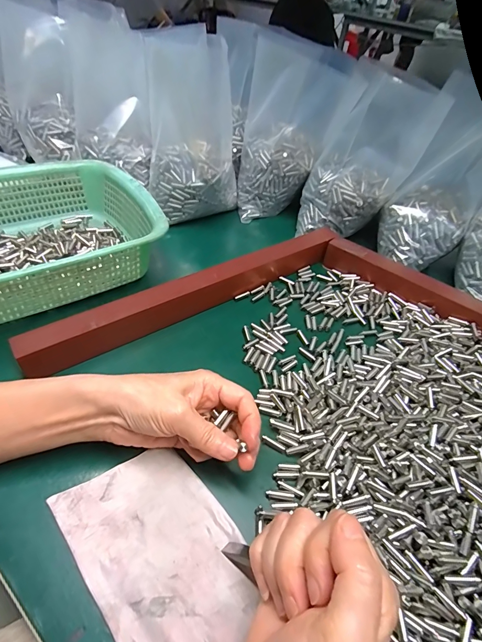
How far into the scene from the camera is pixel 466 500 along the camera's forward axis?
0.828ft

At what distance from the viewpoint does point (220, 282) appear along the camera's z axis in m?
0.383

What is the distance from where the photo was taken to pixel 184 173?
472mm

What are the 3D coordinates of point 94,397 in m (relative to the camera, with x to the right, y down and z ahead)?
(-0.103, 0.053, 0.238)

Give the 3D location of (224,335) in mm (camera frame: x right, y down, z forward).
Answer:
(-18, 16, 371)

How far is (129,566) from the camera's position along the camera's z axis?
217 mm

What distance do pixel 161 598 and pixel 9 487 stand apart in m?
0.138

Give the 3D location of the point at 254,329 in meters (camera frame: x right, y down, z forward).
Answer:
(0.015, 0.010, 0.376)

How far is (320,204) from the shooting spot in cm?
48.7

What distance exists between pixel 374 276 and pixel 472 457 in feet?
0.766

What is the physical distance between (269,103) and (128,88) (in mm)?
201

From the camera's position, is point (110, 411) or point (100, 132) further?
point (100, 132)

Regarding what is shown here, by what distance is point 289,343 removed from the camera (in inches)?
14.39

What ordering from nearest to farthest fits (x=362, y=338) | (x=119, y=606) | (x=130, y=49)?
1. (x=119, y=606)
2. (x=362, y=338)
3. (x=130, y=49)

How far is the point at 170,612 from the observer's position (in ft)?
0.669

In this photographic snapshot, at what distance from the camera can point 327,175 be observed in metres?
0.476

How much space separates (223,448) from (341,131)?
1.428 feet

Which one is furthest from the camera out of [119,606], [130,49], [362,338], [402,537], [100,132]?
[100,132]

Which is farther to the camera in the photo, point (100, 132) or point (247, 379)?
point (100, 132)

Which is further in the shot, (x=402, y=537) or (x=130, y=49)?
(x=130, y=49)

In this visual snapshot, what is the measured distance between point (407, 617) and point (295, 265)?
35.6 cm

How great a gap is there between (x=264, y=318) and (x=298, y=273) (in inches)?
3.95

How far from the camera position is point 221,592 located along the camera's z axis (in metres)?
0.213
